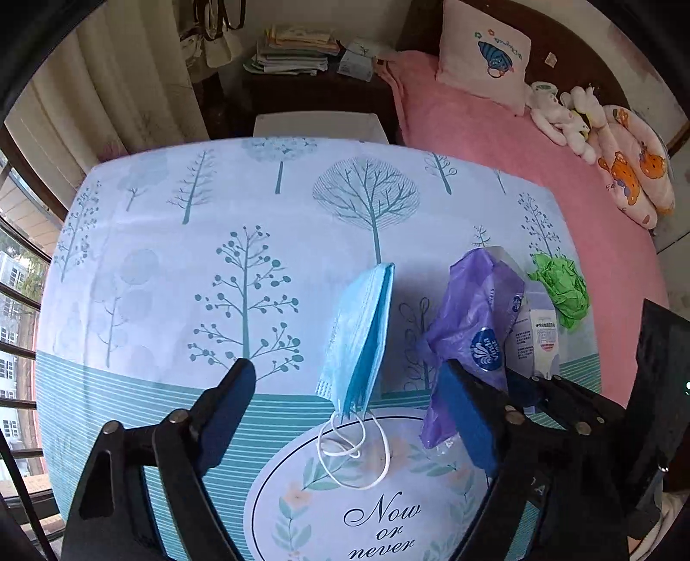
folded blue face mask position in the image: column 358, row 328
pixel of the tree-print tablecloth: column 216, row 242
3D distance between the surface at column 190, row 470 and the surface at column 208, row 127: 42.4 inches
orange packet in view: 0
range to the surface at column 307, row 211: 8.4 inches
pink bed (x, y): column 496, row 143
